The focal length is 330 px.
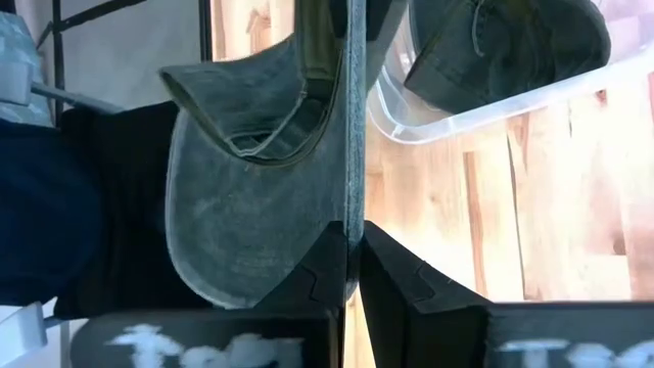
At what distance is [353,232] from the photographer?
94 millimetres

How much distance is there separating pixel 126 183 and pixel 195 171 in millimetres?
763

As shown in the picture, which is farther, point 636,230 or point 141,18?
point 141,18

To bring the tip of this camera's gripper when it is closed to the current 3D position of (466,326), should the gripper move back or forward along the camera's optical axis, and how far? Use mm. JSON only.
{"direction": "back", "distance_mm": 67}

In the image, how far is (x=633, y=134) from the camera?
0.308m

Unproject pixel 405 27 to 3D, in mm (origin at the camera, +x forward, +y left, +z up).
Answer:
(387, -93, 185)

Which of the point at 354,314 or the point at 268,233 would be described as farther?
the point at 354,314

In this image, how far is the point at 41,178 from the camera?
2.382ft

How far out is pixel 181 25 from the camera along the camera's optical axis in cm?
172.6

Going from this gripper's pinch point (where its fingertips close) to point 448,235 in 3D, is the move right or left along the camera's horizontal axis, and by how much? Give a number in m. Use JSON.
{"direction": "right", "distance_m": 0.124}

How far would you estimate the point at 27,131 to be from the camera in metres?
0.773

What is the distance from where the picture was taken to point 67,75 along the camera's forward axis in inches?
81.55

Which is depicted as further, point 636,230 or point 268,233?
point 636,230

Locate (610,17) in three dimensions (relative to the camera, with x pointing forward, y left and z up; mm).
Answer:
(316, -274, 161)

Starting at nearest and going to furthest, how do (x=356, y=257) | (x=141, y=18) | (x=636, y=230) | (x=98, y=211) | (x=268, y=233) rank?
(x=356, y=257) < (x=268, y=233) < (x=636, y=230) < (x=98, y=211) < (x=141, y=18)

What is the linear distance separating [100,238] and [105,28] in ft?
5.634

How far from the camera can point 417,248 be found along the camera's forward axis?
0.376 metres

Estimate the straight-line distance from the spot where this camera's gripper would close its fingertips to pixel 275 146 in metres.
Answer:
0.088

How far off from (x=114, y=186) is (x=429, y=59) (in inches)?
32.90

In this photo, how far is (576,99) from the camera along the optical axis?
1.063 feet

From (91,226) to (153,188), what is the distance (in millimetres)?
178

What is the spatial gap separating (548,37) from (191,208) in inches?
12.72

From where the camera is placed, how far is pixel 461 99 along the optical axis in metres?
0.354

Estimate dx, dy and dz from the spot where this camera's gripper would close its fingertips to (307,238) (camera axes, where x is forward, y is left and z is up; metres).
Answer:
(0.045, 0.019, -0.006)

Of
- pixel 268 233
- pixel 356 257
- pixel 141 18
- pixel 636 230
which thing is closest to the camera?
pixel 356 257

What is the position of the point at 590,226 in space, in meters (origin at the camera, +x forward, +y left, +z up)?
(0.318, -0.257, -0.040)

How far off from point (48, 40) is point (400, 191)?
2.757 meters
